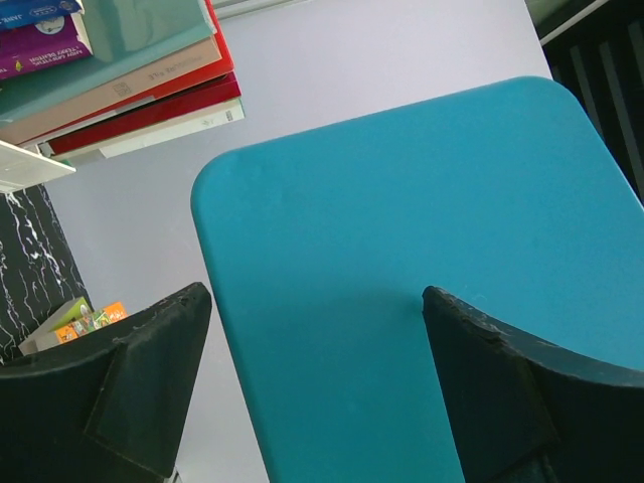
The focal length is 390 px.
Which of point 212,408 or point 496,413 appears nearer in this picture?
point 496,413

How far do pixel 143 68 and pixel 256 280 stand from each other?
0.313 meters

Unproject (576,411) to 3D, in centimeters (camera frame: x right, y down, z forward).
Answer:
(4.1, 2.7, 6.4)

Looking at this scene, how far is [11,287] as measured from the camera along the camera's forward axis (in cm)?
44.1

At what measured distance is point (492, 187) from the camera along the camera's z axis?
160mm

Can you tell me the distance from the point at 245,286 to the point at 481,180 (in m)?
0.103

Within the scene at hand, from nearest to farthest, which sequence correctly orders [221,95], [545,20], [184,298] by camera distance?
[184,298] → [221,95] → [545,20]

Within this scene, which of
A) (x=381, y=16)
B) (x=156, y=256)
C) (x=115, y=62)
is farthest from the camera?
(x=381, y=16)

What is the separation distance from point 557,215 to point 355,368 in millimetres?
103

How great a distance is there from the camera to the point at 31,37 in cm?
31.2

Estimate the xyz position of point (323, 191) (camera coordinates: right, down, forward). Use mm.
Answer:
(0, -21, 153)

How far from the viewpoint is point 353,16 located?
0.719 meters

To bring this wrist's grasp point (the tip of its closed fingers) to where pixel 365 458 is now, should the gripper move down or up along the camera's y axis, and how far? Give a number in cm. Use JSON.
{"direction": "down", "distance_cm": 5.4}

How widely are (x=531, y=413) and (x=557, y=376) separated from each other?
0.041 ft

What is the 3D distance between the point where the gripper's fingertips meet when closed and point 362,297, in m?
0.017

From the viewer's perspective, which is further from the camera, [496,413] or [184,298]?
[184,298]

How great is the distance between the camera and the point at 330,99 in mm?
712

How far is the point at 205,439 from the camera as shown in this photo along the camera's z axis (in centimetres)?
68.7

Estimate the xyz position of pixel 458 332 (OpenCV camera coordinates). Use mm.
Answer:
(40, 26, 116)

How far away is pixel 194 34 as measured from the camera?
0.349 m

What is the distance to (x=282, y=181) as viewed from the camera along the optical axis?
0.152m

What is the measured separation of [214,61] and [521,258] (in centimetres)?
34.4

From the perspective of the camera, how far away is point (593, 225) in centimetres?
16.0

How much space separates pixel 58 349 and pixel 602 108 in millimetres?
2411

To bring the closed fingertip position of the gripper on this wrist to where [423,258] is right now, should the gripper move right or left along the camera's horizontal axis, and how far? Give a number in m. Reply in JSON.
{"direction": "right", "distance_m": 0.040}

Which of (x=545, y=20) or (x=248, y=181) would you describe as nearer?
(x=248, y=181)

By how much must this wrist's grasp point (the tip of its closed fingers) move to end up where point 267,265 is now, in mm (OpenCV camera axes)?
(-19, -12, -5)
